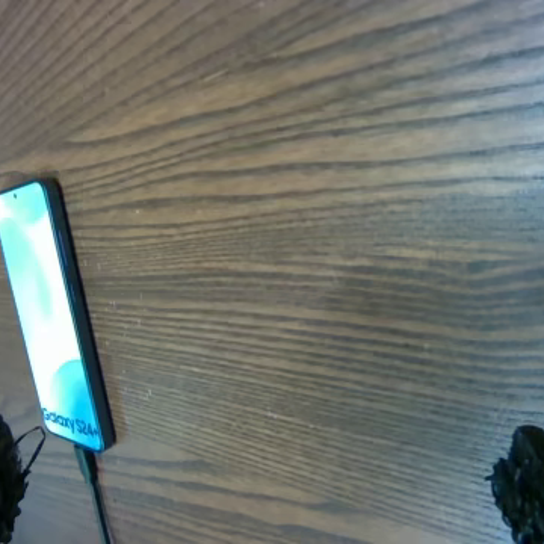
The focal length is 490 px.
**Question:** Would you say the phone at 29,206 is left or right of the gripper? Answer in a sentence.
**Answer:** I'd say left.

**Question:** 24 centimeters forward along the gripper axis — would that still leave it short of the phone at 29,206? Return a boolean.
**Answer:** false

